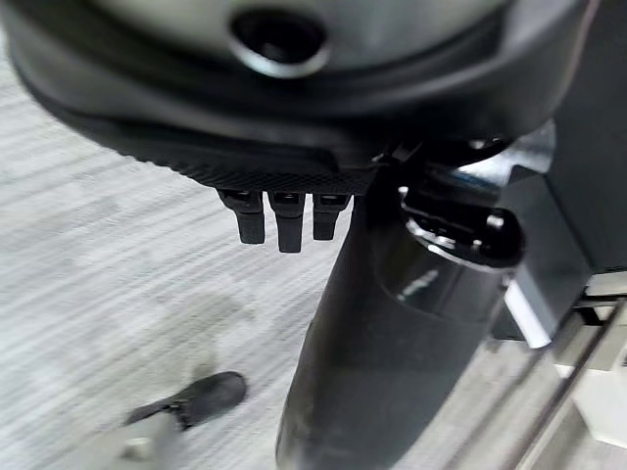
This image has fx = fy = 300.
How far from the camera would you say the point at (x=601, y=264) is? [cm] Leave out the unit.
80
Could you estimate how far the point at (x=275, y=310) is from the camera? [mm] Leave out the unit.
630
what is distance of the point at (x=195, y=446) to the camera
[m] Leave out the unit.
0.54
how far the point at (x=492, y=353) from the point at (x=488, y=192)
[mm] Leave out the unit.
896
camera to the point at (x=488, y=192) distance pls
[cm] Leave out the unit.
7
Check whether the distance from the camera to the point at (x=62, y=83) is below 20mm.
nope
